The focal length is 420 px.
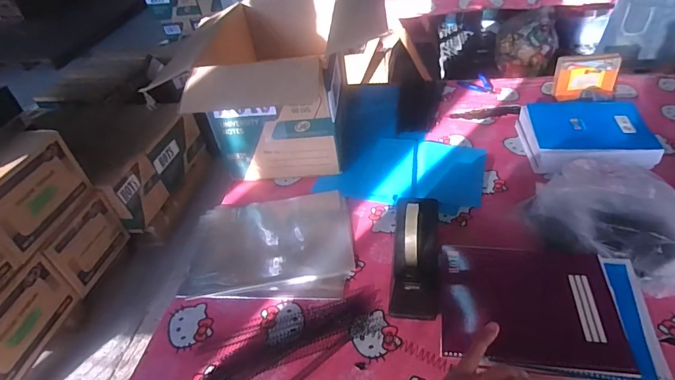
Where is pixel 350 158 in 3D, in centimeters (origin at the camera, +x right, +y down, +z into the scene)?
(3.5, -8.0, 104.2)

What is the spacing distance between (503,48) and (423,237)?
2.080 metres

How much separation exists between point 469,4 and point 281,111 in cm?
161.9

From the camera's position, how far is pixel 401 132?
112.6 centimetres

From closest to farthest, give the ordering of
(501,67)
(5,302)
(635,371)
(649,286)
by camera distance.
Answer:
(635,371)
(649,286)
(5,302)
(501,67)

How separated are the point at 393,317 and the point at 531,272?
23.9 centimetres

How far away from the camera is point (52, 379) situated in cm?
172.6

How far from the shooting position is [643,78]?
118.7cm

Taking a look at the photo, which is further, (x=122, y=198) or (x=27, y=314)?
(x=122, y=198)

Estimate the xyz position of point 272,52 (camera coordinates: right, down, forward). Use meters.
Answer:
(-0.206, -0.438, 1.333)

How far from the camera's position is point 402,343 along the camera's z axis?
675 mm

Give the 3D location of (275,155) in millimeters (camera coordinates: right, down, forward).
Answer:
(-145, -83, 1003)

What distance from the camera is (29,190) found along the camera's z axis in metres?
1.698

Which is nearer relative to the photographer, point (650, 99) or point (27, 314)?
point (650, 99)

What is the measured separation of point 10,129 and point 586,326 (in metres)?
2.603

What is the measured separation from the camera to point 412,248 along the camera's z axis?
0.690 meters

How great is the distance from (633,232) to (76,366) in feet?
6.439

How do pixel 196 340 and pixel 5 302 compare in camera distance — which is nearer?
pixel 196 340

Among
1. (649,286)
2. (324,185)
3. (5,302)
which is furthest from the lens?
(5,302)

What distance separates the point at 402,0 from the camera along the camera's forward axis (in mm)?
2178

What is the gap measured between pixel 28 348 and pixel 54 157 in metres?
0.733

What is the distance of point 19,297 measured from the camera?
161.8 centimetres

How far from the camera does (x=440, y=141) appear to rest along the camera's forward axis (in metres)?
1.086
